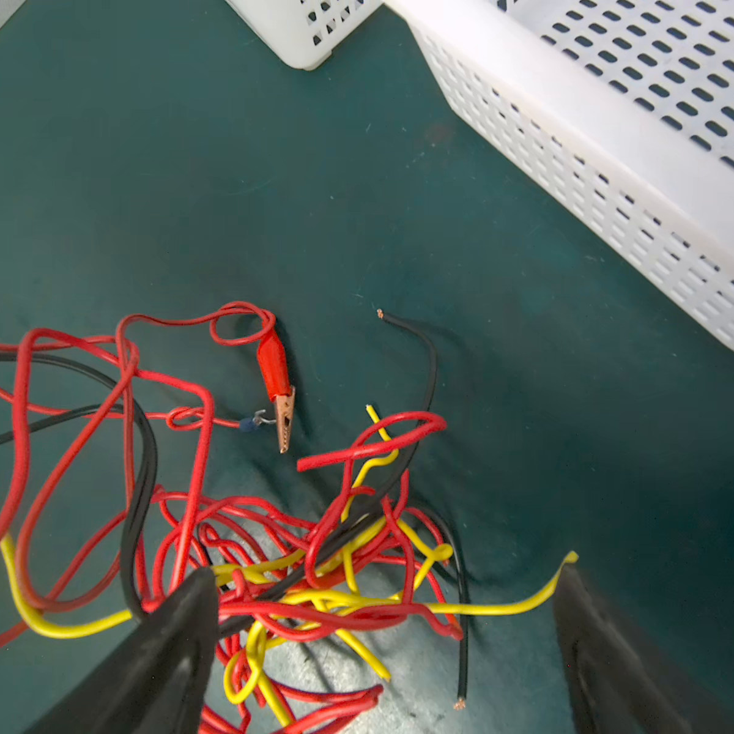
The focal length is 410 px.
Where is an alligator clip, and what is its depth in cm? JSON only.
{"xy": [272, 369], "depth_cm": 21.1}
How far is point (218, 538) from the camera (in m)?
0.177
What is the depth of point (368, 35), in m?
0.262
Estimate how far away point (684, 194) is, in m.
0.090
